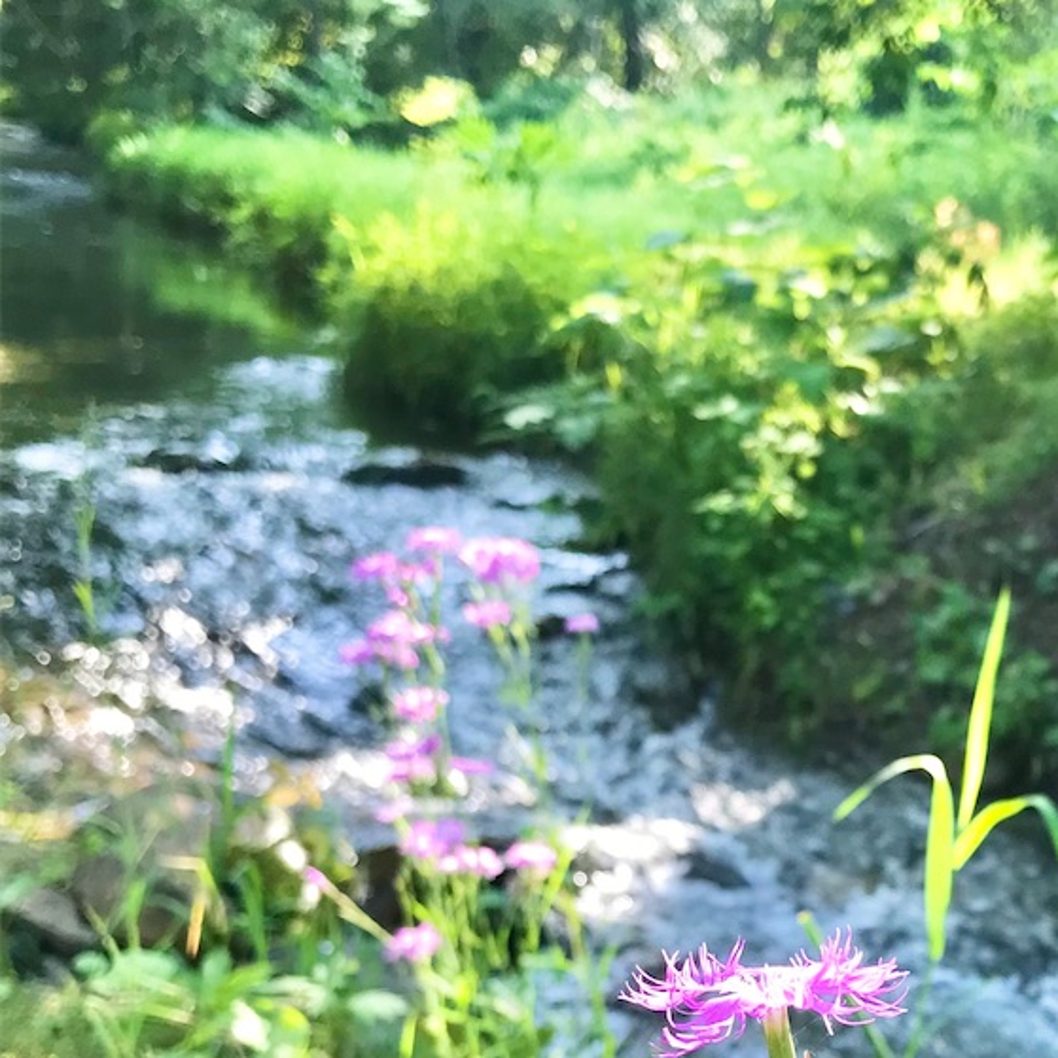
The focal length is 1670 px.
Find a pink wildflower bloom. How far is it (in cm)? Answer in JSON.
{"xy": [765, 992], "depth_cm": 25.4}
